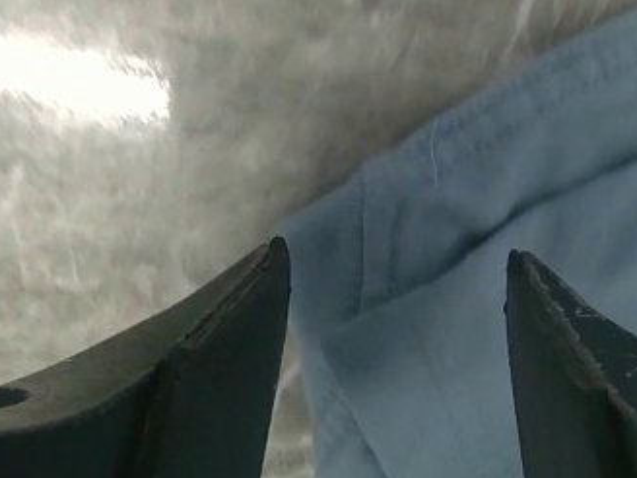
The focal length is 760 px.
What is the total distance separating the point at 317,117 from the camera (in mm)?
158

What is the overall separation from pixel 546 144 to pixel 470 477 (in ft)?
0.263

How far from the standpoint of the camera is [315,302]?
16.8cm

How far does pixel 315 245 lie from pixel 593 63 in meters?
0.069

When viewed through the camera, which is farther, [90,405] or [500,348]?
[500,348]

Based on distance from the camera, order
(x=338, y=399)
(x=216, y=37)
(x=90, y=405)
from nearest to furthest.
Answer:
(x=90, y=405)
(x=216, y=37)
(x=338, y=399)

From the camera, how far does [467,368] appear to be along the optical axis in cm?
16.9

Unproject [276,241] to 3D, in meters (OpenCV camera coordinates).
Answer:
(-0.008, 0.000, 0.152)

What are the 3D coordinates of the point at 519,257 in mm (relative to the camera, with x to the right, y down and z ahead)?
(37, 3, 137)

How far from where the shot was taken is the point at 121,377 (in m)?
0.088

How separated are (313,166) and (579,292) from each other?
2.56 inches

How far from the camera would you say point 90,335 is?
0.593ft

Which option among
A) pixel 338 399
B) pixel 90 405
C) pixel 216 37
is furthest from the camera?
pixel 338 399

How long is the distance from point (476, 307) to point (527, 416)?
4.6 cm

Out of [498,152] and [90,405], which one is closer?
[90,405]

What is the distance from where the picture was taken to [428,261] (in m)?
0.163

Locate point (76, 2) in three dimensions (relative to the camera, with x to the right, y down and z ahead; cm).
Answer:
(-4.5, -4.4, 14.6)

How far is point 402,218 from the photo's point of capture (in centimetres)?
16.0

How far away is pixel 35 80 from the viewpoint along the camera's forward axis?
0.153 metres

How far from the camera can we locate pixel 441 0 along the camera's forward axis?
0.147 metres
